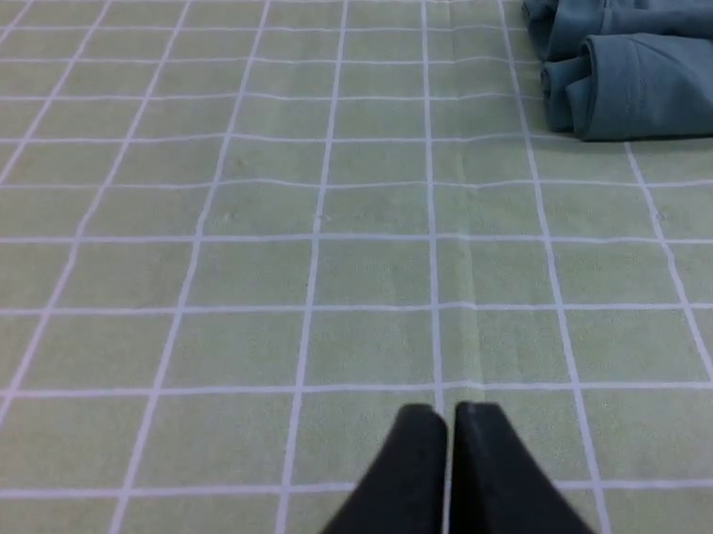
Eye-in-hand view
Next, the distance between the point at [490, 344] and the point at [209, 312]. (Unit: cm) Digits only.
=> 10.6
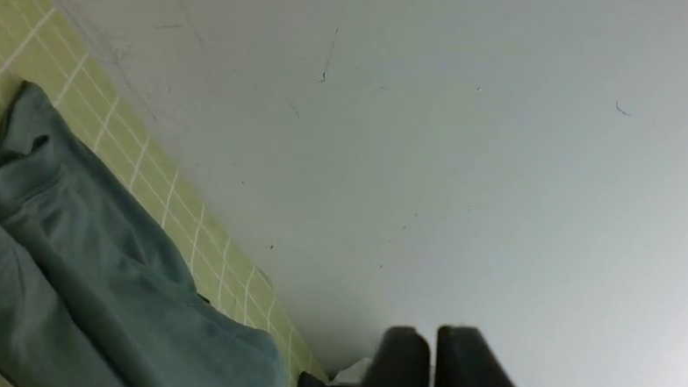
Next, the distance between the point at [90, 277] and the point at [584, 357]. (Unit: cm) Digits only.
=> 70.7
